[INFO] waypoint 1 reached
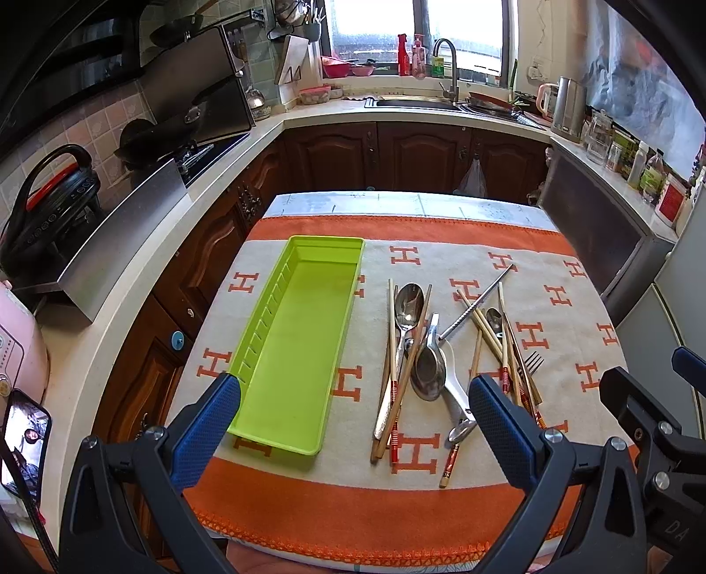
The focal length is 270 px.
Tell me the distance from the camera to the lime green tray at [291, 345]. approx. 34 cm
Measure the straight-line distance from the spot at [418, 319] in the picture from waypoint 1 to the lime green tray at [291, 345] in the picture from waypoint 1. approx. 16 cm
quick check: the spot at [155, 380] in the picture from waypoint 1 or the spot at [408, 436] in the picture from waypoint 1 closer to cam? the spot at [408, 436] in the picture from waypoint 1
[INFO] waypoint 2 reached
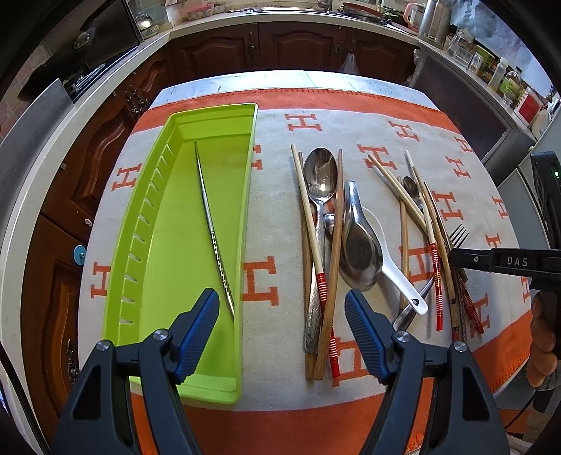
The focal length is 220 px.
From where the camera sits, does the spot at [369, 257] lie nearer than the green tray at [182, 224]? yep
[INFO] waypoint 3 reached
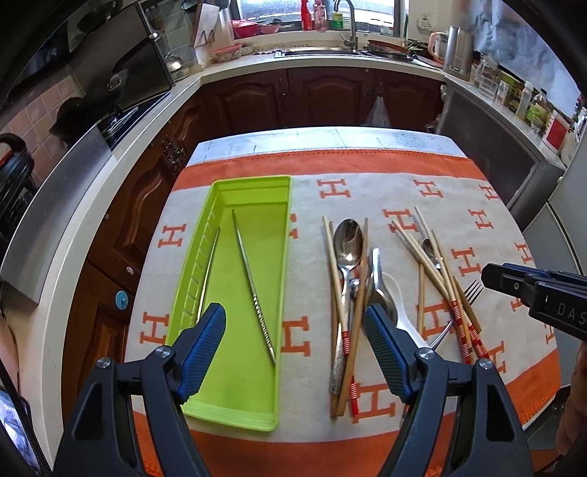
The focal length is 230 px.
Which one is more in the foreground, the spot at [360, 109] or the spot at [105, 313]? the spot at [105, 313]
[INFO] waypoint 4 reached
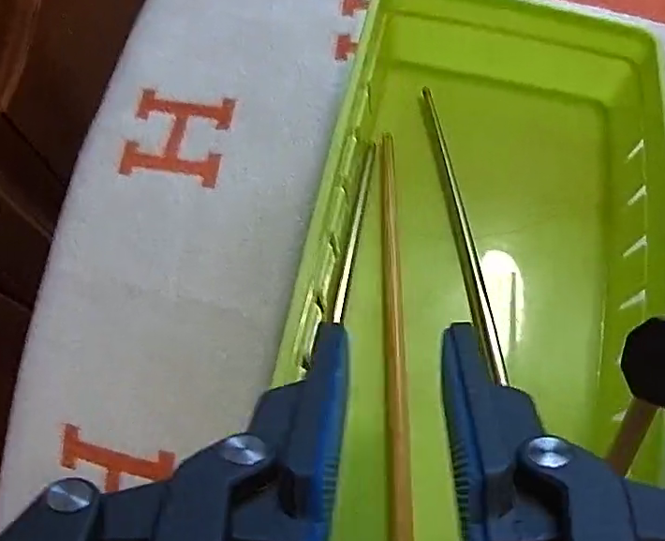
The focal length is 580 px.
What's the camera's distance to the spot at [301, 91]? approx. 24 cm
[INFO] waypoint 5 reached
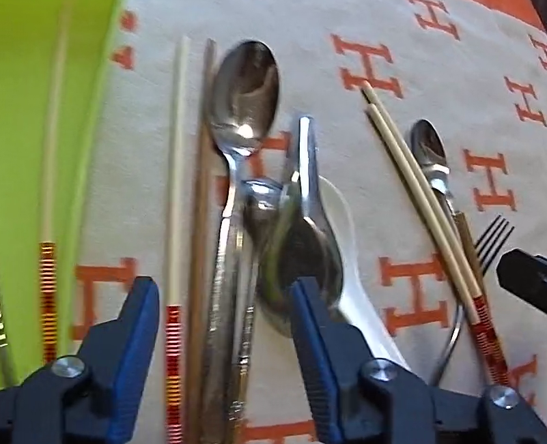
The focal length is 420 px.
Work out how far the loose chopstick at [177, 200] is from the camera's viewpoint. approx. 20 cm
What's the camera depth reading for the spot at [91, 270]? approx. 18 cm
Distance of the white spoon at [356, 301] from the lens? approx. 20 cm
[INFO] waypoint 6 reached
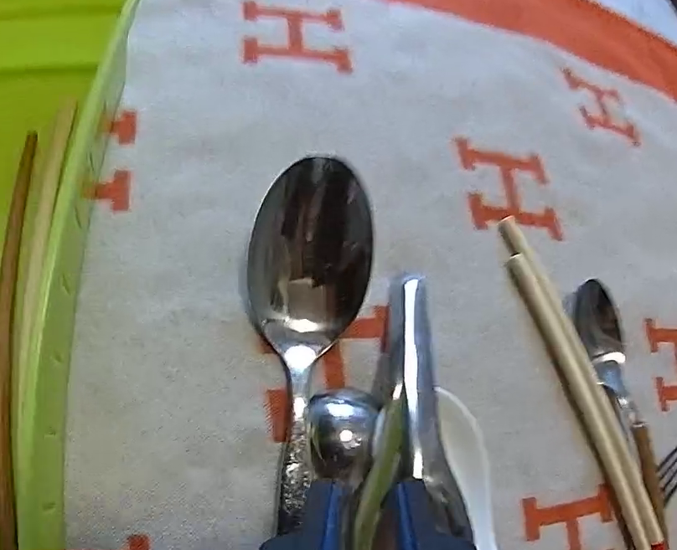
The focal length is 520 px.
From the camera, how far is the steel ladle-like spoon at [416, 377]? approx. 15 cm
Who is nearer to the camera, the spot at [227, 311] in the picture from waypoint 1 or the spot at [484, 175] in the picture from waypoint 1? the spot at [227, 311] in the picture from waypoint 1
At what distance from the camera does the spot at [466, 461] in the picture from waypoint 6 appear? approx. 16 cm
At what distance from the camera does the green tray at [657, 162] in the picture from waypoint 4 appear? approx. 18 cm
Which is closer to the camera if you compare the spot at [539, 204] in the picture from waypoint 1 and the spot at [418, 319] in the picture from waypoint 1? the spot at [418, 319] in the picture from waypoint 1
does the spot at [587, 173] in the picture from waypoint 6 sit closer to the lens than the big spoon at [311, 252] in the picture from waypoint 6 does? nope
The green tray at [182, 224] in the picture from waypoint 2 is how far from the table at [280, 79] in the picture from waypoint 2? approx. 36 cm
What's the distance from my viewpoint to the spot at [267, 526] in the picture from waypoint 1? approx. 20 cm
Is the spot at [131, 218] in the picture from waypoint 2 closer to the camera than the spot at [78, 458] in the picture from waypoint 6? nope
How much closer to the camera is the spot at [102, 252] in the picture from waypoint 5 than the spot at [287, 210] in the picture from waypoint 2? 3 cm
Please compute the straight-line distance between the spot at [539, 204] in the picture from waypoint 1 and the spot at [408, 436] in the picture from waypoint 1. approx. 115 cm
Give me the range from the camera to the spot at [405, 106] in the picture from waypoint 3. approx. 79 cm
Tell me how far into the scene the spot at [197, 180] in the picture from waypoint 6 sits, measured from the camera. approx. 18 cm
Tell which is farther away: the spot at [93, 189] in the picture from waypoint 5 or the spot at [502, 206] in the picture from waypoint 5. the spot at [502, 206] in the picture from waypoint 5
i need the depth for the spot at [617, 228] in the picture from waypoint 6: approx. 23 cm
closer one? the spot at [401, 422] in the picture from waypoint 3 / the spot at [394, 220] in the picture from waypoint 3 the spot at [401, 422] in the picture from waypoint 3
